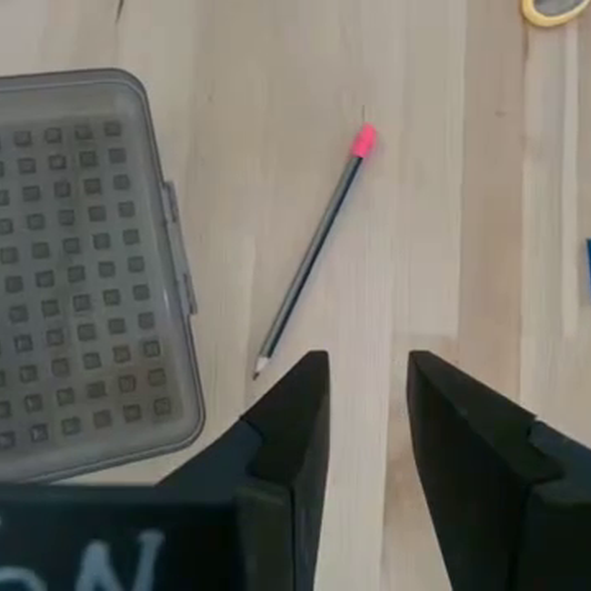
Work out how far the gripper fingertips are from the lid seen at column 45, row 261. roughly 0.253 m
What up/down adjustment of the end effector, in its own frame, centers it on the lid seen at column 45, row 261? down: 0.033 m
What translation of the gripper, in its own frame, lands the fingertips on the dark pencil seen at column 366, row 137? right: 0.029 m, up: 0.030 m and forward: 0.275 m
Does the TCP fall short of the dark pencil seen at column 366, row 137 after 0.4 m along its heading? no
